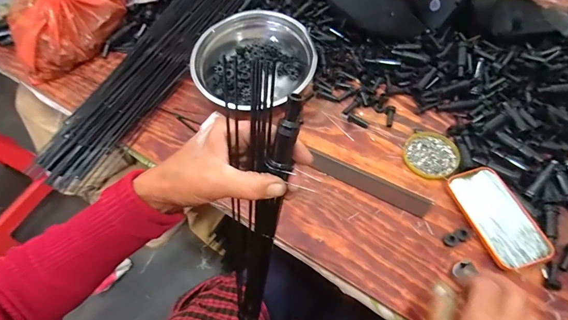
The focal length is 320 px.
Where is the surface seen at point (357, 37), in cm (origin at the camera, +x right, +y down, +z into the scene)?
(15.3, -25.3, 65.7)

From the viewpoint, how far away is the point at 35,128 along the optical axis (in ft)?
3.604

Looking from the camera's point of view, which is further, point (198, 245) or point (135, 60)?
point (198, 245)

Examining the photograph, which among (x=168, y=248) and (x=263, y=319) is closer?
(x=263, y=319)

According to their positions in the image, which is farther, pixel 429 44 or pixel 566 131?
pixel 429 44

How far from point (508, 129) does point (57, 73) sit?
856 mm

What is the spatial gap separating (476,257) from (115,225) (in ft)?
1.468

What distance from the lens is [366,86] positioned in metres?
0.598

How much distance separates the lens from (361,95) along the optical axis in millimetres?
584

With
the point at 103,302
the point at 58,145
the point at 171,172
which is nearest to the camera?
the point at 171,172

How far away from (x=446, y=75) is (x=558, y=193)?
263 mm

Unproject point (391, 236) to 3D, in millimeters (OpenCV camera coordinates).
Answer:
(155, 110, 448)

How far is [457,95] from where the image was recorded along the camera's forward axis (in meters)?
0.581

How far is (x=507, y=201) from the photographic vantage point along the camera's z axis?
0.455 metres

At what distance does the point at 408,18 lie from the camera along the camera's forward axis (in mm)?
604

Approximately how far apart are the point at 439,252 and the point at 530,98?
33.7 centimetres

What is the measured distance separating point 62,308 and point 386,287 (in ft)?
1.211

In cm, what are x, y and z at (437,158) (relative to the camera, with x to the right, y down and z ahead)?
(25.0, -0.2, 50.9)

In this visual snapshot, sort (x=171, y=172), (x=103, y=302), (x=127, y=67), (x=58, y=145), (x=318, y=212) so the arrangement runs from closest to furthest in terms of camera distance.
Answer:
(x=171, y=172)
(x=318, y=212)
(x=58, y=145)
(x=127, y=67)
(x=103, y=302)

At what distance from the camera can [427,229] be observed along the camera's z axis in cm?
45.1

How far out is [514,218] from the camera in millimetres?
442

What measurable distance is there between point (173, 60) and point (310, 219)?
0.419 m

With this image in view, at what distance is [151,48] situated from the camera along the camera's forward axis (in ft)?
2.115
